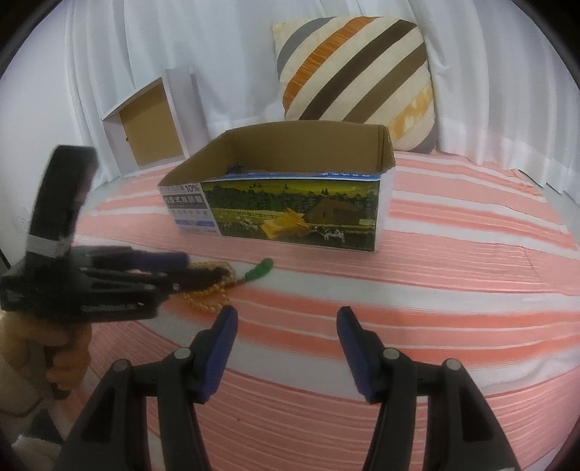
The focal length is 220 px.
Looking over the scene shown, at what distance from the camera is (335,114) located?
426 millimetres

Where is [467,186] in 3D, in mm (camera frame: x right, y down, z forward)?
(336, -119, 296)

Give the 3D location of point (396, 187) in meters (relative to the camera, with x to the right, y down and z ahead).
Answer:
(0.175, -0.100, 0.312)

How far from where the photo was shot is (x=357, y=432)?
0.100 meters

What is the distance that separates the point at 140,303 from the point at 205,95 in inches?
27.50

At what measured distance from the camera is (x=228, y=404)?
126 millimetres

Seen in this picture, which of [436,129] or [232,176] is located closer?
[232,176]

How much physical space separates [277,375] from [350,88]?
20.64 inches

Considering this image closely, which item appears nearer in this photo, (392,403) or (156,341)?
(392,403)

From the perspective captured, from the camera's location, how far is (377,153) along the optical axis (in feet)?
1.027

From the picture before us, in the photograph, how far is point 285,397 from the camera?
128 mm

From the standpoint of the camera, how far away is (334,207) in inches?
7.66

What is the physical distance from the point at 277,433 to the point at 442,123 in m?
0.624

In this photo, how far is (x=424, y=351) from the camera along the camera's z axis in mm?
131

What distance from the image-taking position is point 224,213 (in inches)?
9.72

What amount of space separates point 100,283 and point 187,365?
88 millimetres

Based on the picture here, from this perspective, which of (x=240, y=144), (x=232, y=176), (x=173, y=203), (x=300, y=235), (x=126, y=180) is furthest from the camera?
(x=126, y=180)

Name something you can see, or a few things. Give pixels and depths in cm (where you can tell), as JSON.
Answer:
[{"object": "box", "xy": [290, 214], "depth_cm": 21.7}, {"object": "striped pillow", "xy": [355, 73], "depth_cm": 35.4}, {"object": "necklace", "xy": [207, 301]}, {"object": "white open-fronted case", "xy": [152, 120], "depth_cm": 61.3}, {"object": "pendant", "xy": [259, 270], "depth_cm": 21.8}]
